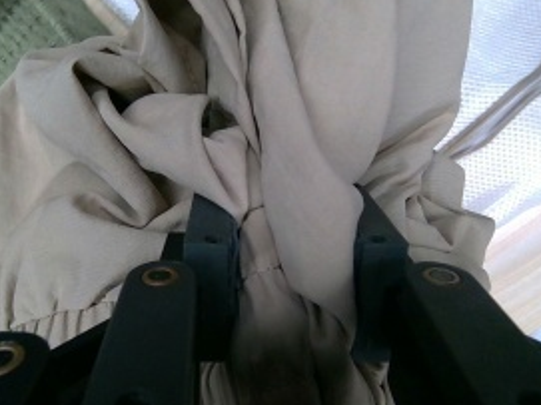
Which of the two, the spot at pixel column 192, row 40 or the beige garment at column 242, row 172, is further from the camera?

spot at pixel column 192, row 40

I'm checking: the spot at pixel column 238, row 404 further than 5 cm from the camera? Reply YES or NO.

YES

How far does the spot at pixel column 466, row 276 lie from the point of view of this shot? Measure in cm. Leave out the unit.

8.0

